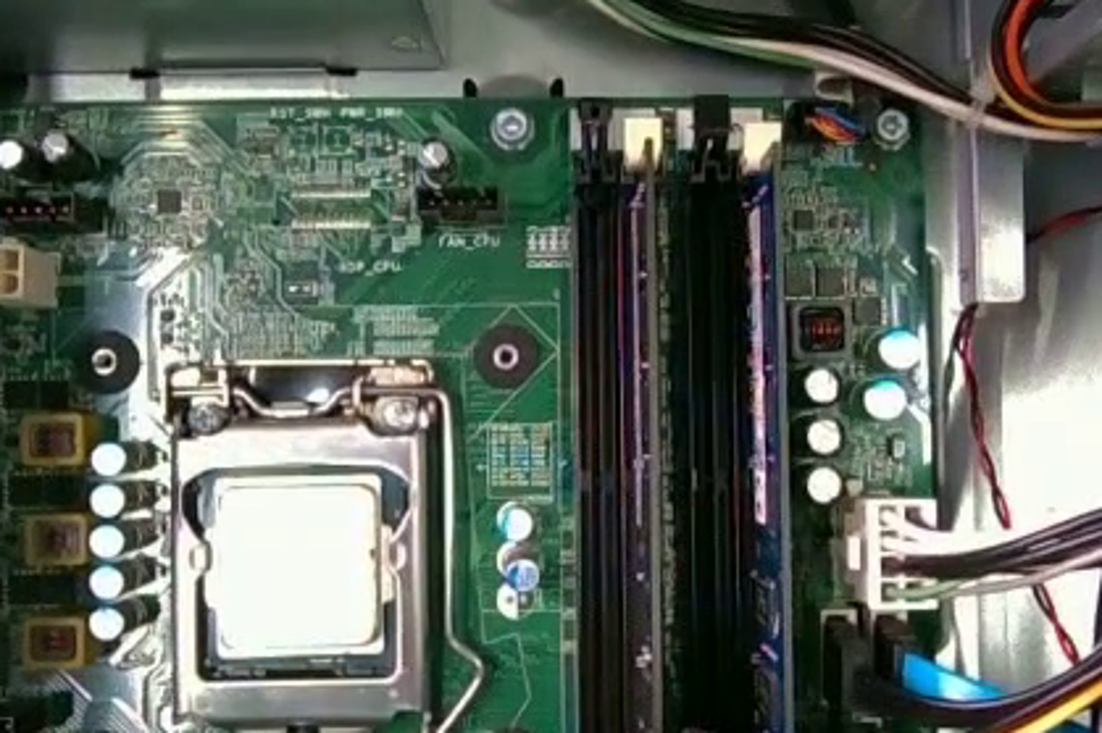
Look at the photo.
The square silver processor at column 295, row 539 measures 1.2 inches across.
